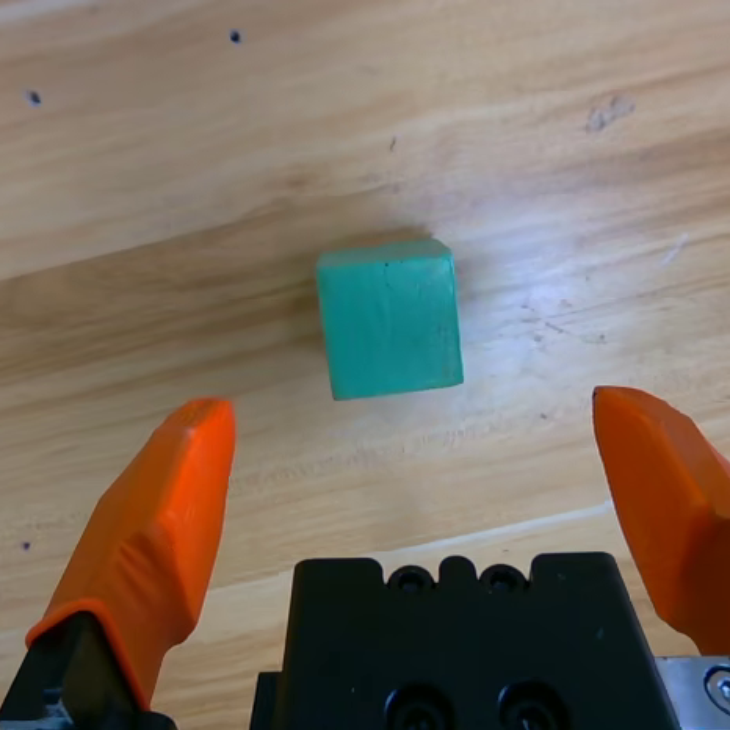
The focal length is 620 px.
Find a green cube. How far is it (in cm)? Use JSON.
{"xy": [389, 318], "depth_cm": 17.9}
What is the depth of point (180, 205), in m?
0.207
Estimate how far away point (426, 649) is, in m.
0.070
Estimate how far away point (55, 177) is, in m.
0.203
